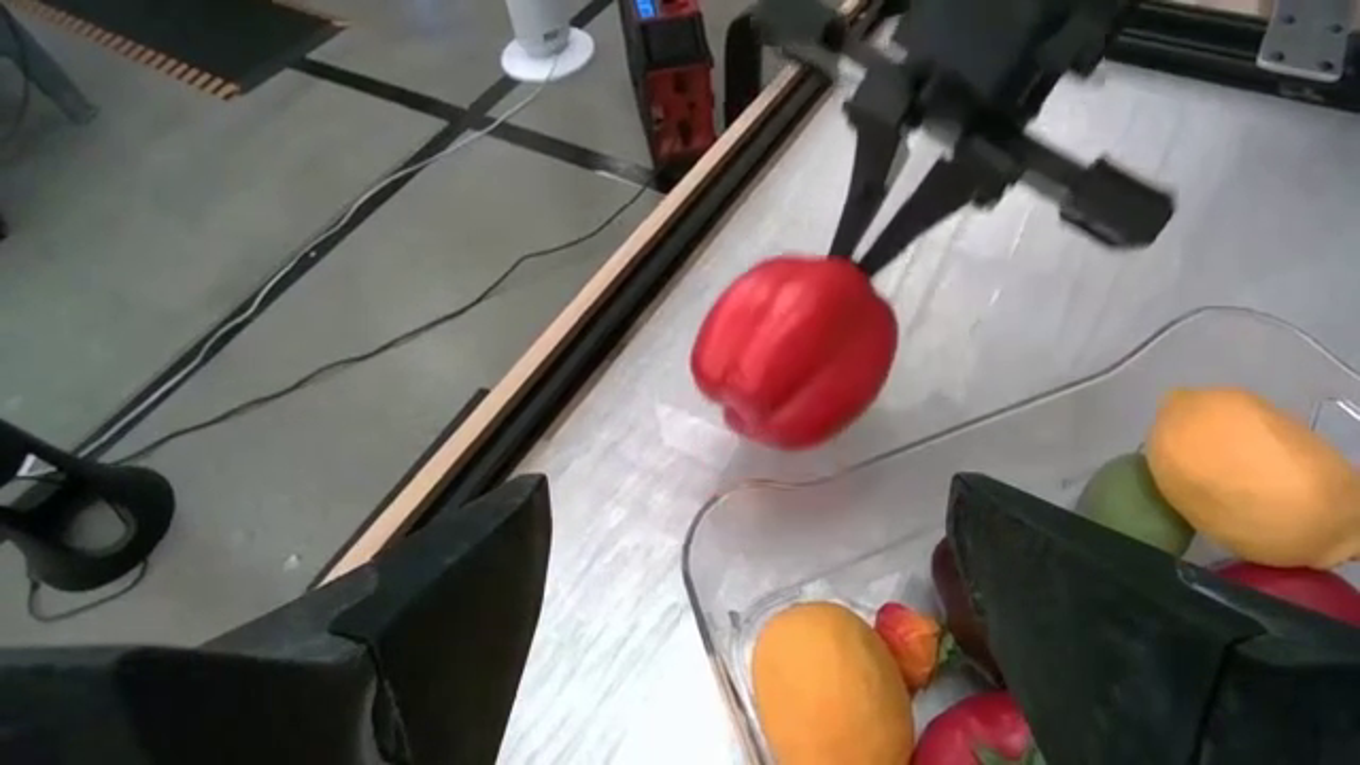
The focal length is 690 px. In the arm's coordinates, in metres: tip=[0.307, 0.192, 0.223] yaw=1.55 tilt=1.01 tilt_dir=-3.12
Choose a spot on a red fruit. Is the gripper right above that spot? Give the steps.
Red fruit: pixel (795, 347)
Spot straight below the gripper: below the image
Gap right in the image ≈ 0.026 m
Gap up in the image ≈ 0.136 m
Image right, in the arm's axes = (cos(yaw), sin(yaw)) = (cos(1.55), sin(1.55)) = (0.021, 1.000)
Image up, in the arm's axes = (-sin(yaw), cos(yaw)) = (-1.000, 0.021)
Move = gap right * image right + gap up * image up = 0.026 * (0.021, 1.000) + 0.136 * (-1.000, 0.021) = (-0.135, 0.029) m
Goal = tip + move = (0.307, 0.192) + (-0.135, 0.029) = (0.172, 0.221) m
Length of the move = sqrt((-0.135)^2 + 0.029^2) = 0.138 m
Lined up (within 0.02 m)? 0.138 >= 0.02, so no
